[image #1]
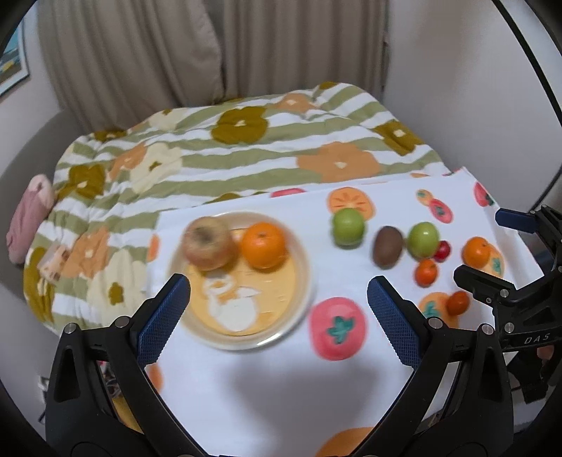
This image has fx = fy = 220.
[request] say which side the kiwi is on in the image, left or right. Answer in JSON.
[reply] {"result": "right"}
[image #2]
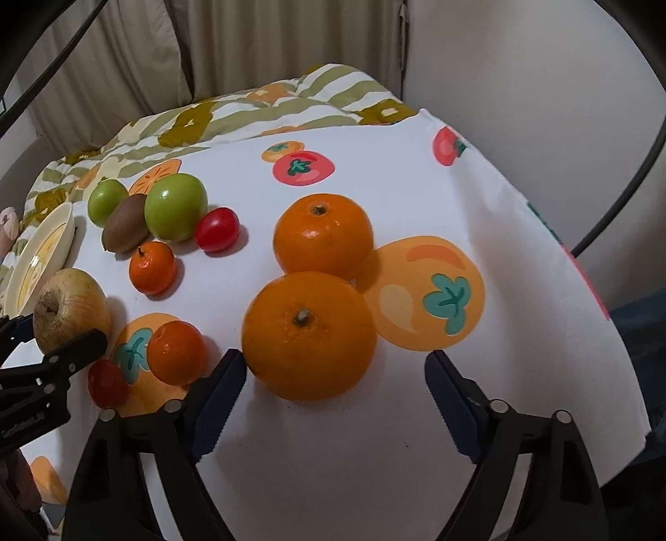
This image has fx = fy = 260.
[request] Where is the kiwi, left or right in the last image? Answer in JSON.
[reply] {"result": "left"}
